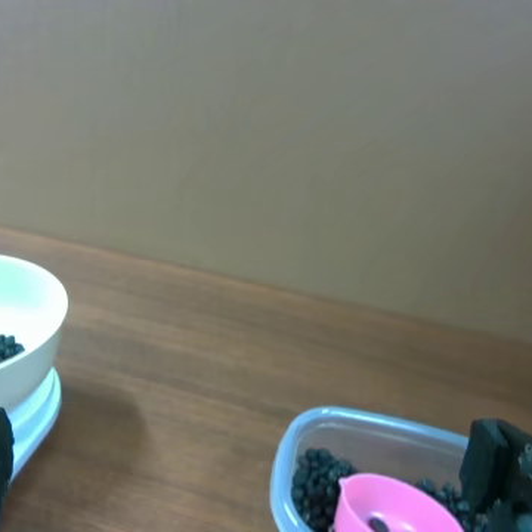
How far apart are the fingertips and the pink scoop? Approx. 0.262 m
